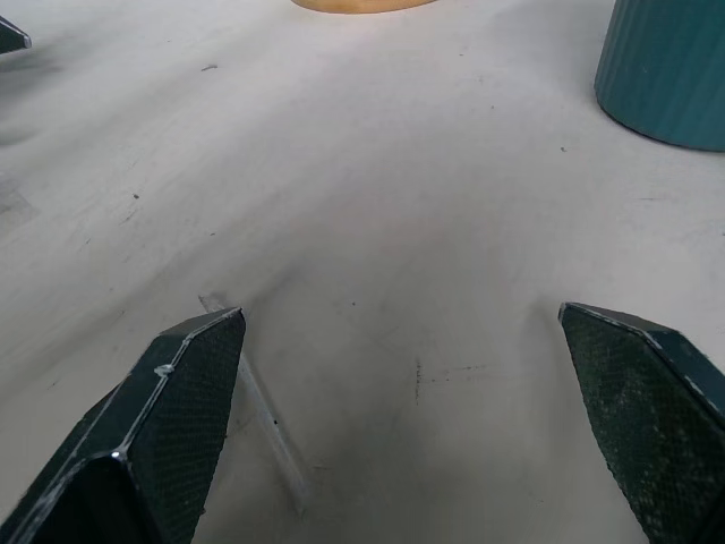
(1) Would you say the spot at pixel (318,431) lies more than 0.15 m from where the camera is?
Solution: No
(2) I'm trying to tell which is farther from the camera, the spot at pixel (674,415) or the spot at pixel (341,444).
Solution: The spot at pixel (341,444)
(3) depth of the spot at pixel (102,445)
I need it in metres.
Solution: 0.058 m
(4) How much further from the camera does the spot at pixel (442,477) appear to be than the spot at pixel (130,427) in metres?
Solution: 0.030 m
